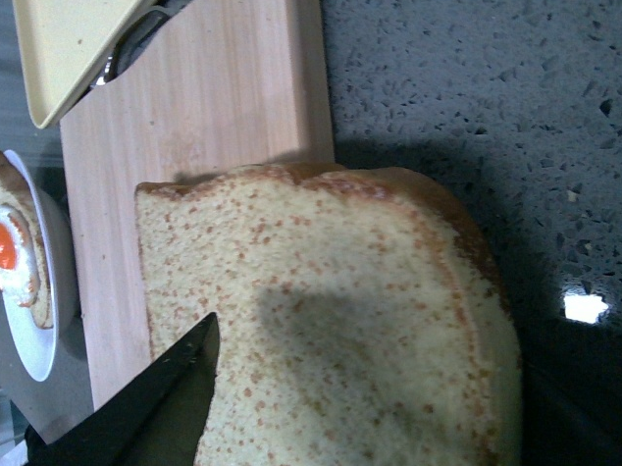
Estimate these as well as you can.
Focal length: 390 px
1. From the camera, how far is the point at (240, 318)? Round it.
That's 12 centimeters.
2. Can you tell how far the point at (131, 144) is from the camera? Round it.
Roughly 20 centimeters from the viewpoint.
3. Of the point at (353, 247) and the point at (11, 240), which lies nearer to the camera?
Pretty sure it's the point at (353, 247).
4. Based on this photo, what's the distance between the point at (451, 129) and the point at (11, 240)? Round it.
Just about 37 centimeters.
